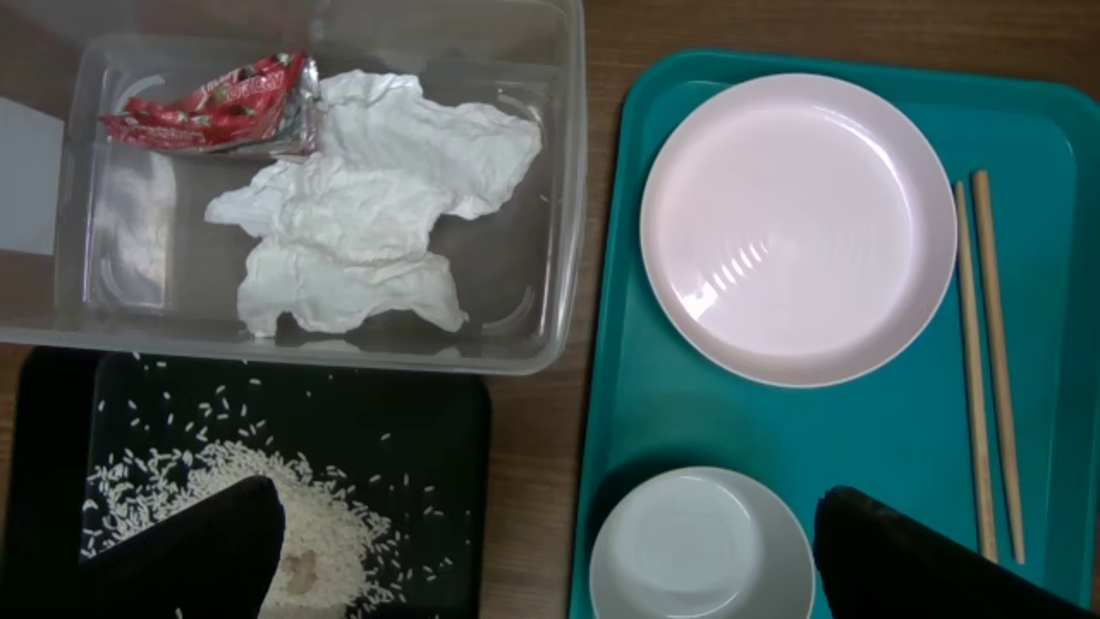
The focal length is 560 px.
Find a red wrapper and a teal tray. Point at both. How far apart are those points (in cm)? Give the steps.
Red wrapper: pixel (243, 117), depth ≈ 31.8 cm
Teal tray: pixel (872, 435), depth ≈ 34.6 cm
Gap across the image ≈ 42.1 cm
Depth gap = 34.6 - 31.8 = 2.8 cm
Total distance = √(gap across the image² + depth gap²) = √(42.1² + 2.8²) = 42.2 cm
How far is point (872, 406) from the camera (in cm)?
34.7
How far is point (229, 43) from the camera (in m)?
0.341
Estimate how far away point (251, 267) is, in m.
0.331
